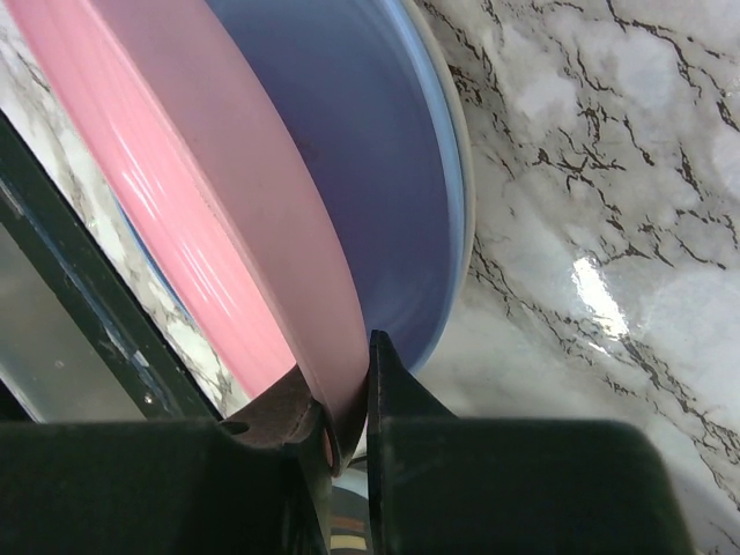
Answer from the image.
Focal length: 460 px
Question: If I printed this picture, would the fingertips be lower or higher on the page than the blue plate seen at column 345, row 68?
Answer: lower

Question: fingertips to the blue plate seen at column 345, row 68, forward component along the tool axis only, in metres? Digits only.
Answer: 0.09

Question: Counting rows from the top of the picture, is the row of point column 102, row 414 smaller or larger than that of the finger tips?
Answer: larger

